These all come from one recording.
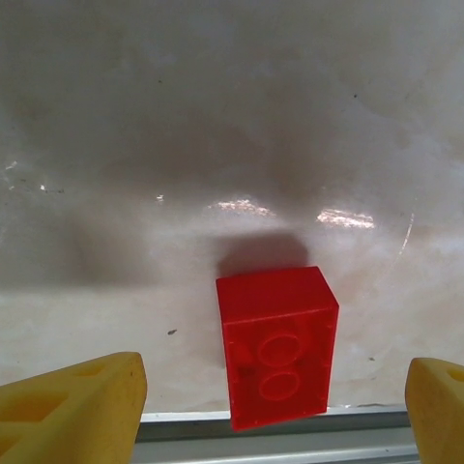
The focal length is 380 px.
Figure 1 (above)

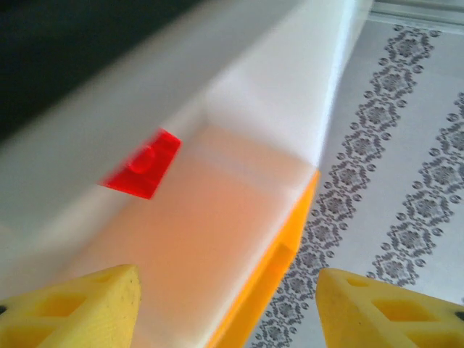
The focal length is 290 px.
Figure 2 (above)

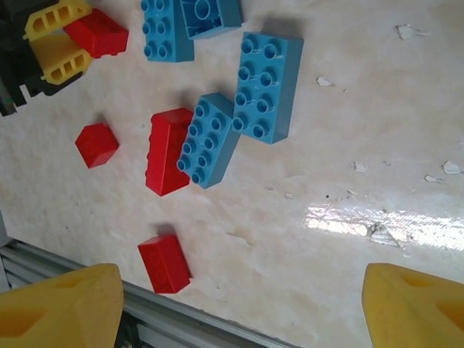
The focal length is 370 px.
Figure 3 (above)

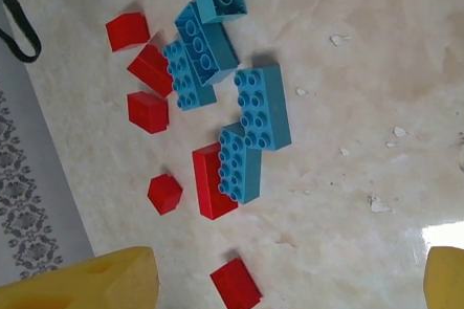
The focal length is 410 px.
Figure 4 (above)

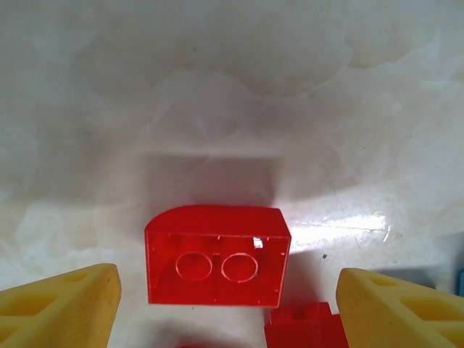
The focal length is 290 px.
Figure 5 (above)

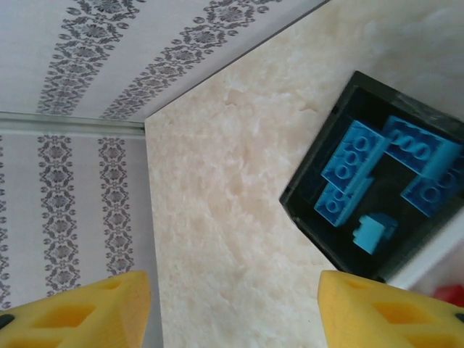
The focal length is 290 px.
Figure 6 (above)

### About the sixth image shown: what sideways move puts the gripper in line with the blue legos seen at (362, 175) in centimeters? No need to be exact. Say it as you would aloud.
twelve centimetres right

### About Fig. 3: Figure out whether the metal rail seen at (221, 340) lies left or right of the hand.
left

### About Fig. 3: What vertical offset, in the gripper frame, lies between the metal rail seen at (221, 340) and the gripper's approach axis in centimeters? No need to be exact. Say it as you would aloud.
twenty-four centimetres down

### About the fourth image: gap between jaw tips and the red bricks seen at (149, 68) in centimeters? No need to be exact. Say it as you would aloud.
thirty-four centimetres

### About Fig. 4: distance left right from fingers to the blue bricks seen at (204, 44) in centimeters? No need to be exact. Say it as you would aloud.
seven centimetres left

